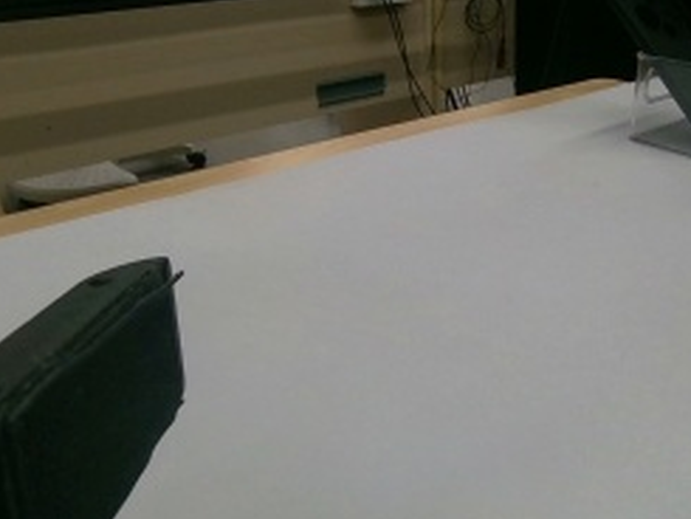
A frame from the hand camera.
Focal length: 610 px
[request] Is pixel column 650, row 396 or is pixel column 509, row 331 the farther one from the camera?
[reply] Probably pixel column 509, row 331.
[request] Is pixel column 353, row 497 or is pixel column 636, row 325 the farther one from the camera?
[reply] Probably pixel column 636, row 325.
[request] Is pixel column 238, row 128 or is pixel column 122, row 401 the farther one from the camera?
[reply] Probably pixel column 238, row 128.
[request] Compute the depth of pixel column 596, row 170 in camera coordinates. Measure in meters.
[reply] Estimated at 0.452 m.
